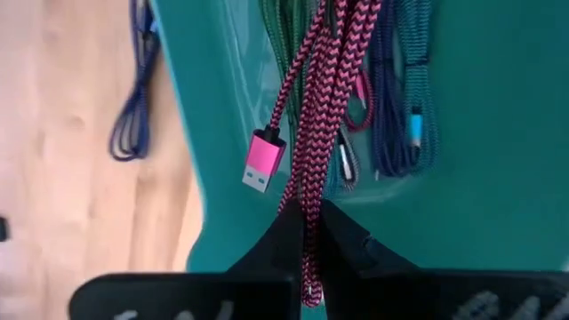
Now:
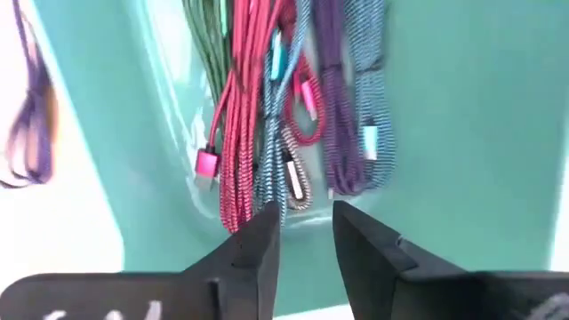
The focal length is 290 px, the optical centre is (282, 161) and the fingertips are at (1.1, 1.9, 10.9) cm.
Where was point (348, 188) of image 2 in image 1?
[393, 170]
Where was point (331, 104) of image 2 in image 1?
[380, 94]
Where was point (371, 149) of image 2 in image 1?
[416, 136]
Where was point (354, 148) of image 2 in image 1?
[400, 136]
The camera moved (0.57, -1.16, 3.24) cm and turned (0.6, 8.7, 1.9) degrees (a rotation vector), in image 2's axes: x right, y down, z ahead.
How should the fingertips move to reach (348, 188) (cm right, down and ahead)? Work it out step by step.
Match in image 1: (393, 170)
Lens distortion: small
With the camera's turn undone = (393, 170) rotated by (-0.6, -8.7, -1.9) degrees = (345, 170)
Parallax in y = 170 - 188 = -18 px
Pixels from centre = 170 - 161 = 9 px
Depth = (focal length · move down - pixels from centre · move ahead) / parallax = (290 · (-1.16) - 9 · 3.24) / (-18) = (-336.4 - 29.16) / (-18) = -365.56 / (-18) = 20.3 cm
Right of the camera = (x - centre x) · depth / focal length = (348 - 282) · 20.3 / 290 = 4.6 cm
Down from the camera = (y - centre y) · depth / focal length = (188 - 161) · 20.3 / 290 = 1.9 cm
From the fingertips = (right, down, depth) - fingertips = (4.6, 1.9, 20.3) - (1.1, 1.9, 10.9) = (3.5, 0.0, 9.4) cm
Between the fingers? no
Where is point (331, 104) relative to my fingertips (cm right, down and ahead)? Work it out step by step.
Match in image 1: (380, 94)
Lens distortion: small
With the camera's turn undone = (380, 94) rotated by (-0.6, -8.7, -1.9) degrees = (331, 97)
Parallax in y = 97 - 104 = -7 px, too small to triangulate
Estimated depth ≈ 18.8 cm
Right of the camera = (x - centre x) · depth / focal length = (331 - 282) · 18.8 / 290 = 3.2 cm
Down from the camera = (y - centre y) · depth / focal length = (104 - 161) · 18.8 / 290 = -3.7 cm
From the fingertips = (right, down, depth) - fingertips = (3.2, -3.7, 18.8) - (1.1, 1.9, 10.9) = (2.1, -5.6, 7.9) cm
Between the fingers? no
